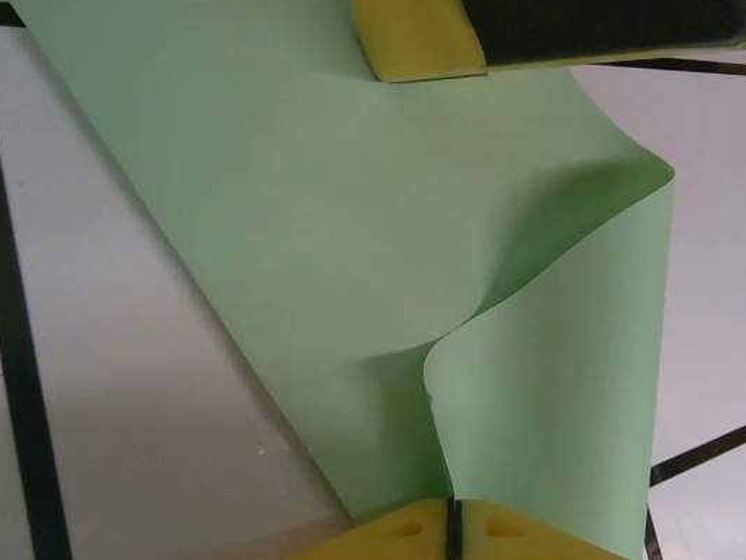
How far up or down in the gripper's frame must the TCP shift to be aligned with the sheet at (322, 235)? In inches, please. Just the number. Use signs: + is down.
-1.7

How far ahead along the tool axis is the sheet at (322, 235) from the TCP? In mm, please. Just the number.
26

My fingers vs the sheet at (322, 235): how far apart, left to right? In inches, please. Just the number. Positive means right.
-0.9

